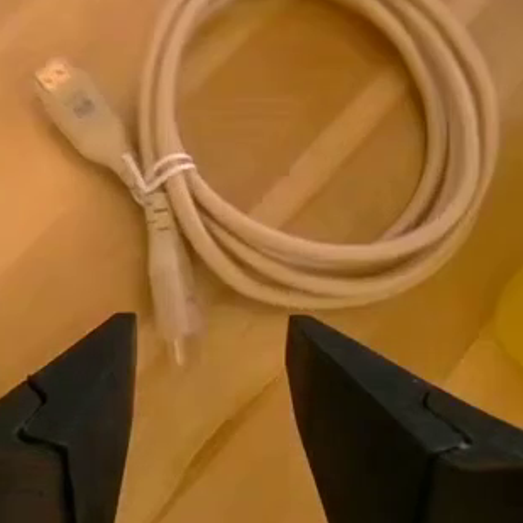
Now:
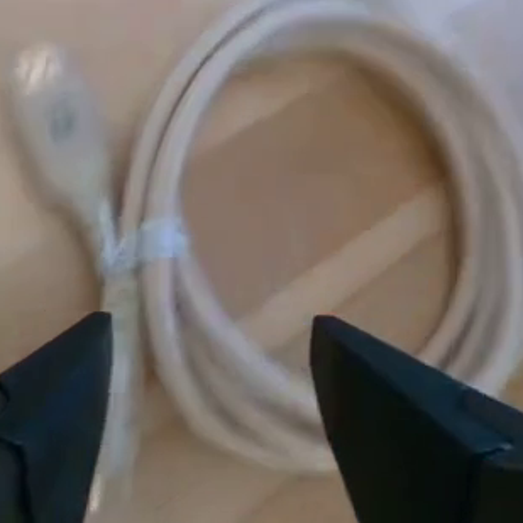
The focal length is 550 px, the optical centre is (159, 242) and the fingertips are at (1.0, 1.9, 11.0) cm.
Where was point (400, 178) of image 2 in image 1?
[359, 66]
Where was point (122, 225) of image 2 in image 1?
[143, 164]
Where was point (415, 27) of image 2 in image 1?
out of view
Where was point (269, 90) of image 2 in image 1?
[229, 34]
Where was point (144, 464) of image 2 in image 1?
[212, 324]
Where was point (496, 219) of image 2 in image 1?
[445, 80]
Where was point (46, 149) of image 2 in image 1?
[76, 129]
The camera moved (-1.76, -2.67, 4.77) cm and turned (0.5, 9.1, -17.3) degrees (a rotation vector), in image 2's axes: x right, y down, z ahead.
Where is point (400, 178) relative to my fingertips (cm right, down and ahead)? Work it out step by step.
Same point in image 1: (359, 66)
Lens distortion: small
Corrected for the turn = (359, 66) rotated by (-0.5, -9.1, 17.3) degrees = (305, 131)
Shift in x = 305 - 400 = -95 px
Pixels from centre = 305 - 159 = 146 px
Depth = (focal length * move right - pixels from centre * move ahead) / shift = (550 * (-1.76) - 146 * 4.77) / (-95) = (-968 - 696.42) / (-95) = -1664.42 / (-95) = 17.5 cm
Right of the camera = (x - centre x) * depth / focal length = (400 - 159) * 17.5 / 550 = 7.7 cm
Down from the camera = (y - centre y) * depth / focal length = (178 - 242) * 17.5 / 550 = -2.0 cm
From the fingertips = (right, down, depth) - fingertips = (7.7, -2.0, 17.5) - (1.0, 1.9, 11.0) = (6.7, -3.9, 6.5) cm
Would closing now pinch that exact spot? no
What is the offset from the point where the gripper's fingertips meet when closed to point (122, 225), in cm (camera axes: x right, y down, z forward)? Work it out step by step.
Same point in image 1: (143, 164)
Lens distortion: small
Corrected for the turn = (143, 164) rotated by (-0.5, -9.1, 17.3) degrees = (80, 153)
Shift in y = 153 - 225 = -72 px
Pixels from centre = 153 - 242 = -89 px
Depth = (focal length * move down - pixels from centre * move ahead) / shift = (550 * (-2.67) - (-89) * 4.77) / (-72) = (-1468.5 - (-424.53)) / (-72) = -1043.97 / (-72) = 14.5 cm
Right of the camera = (x - centre x) * depth / focal length = (122 - 159) * 14.5 / 550 = -1.0 cm
Down from the camera = (y - centre y) * depth / focal length = (225 - 242) * 14.5 / 550 = -0.4 cm
From the fingertips = (right, down, depth) - fingertips = (-1.0, -0.4, 14.5) - (1.0, 1.9, 11.0) = (-2.0, -2.3, 3.5) cm
Would closing now pinch that exact spot? no
